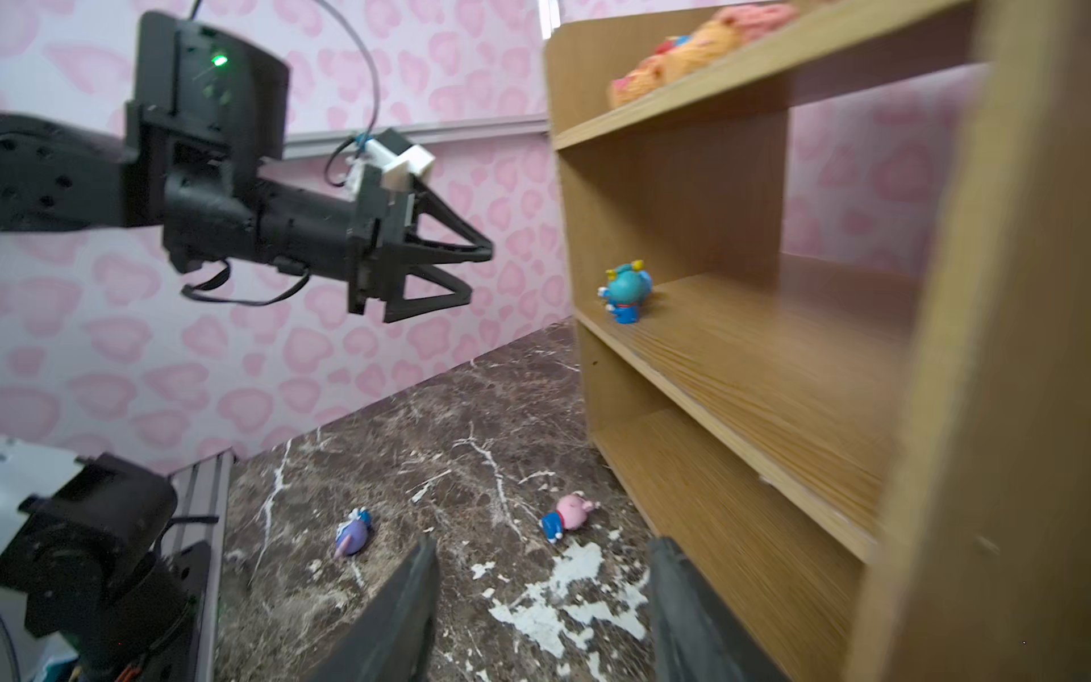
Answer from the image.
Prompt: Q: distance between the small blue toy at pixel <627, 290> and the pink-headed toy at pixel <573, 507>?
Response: 19.5 cm

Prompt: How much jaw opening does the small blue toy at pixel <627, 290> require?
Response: 3.7 cm

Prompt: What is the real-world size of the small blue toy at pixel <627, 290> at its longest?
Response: 5.6 cm

